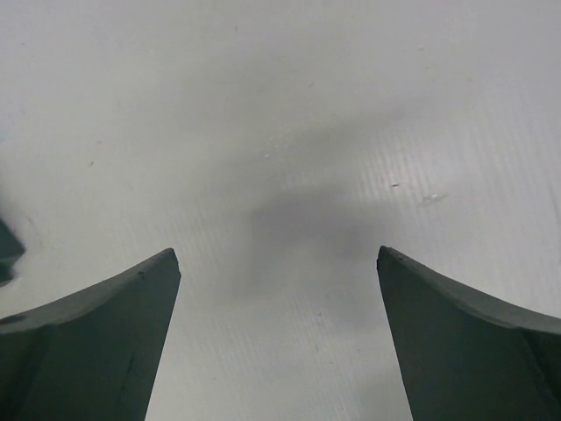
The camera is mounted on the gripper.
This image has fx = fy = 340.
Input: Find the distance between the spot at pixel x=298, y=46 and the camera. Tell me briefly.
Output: The estimated depth of the spot at pixel x=298, y=46 from the camera is 20.2 centimeters.
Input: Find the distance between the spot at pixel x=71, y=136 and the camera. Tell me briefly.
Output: The estimated depth of the spot at pixel x=71, y=136 from the camera is 24.3 centimeters.
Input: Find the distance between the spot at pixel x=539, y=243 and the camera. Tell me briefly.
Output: The estimated depth of the spot at pixel x=539, y=243 from the camera is 20.1 centimeters.
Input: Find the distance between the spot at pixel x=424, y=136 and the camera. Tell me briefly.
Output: The estimated depth of the spot at pixel x=424, y=136 from the camera is 19.9 centimeters.
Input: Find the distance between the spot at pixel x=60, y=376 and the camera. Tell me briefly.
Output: The estimated depth of the spot at pixel x=60, y=376 from the camera is 6.9 centimeters.
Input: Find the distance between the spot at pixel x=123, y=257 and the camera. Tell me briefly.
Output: The estimated depth of the spot at pixel x=123, y=257 from the camera is 24.7 centimeters.
